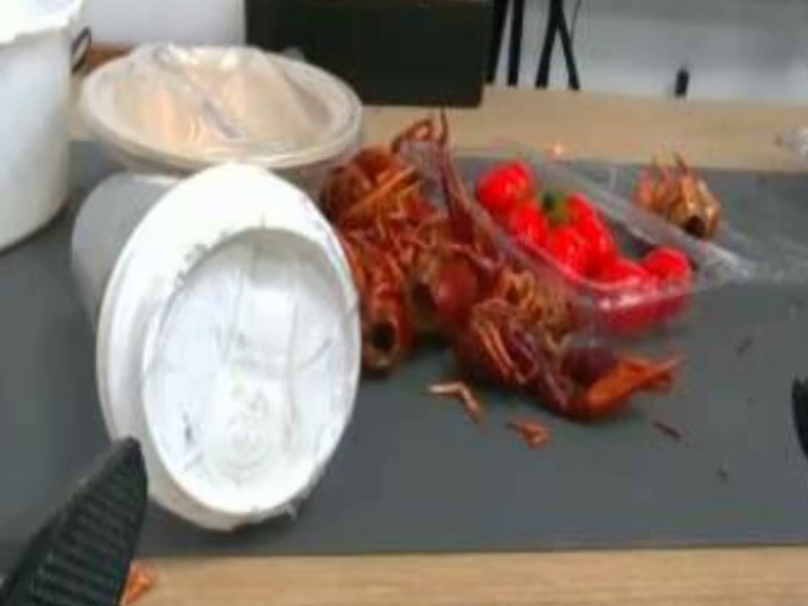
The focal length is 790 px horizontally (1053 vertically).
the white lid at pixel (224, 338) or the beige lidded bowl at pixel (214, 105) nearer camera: the white lid
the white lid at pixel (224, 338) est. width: 89mm
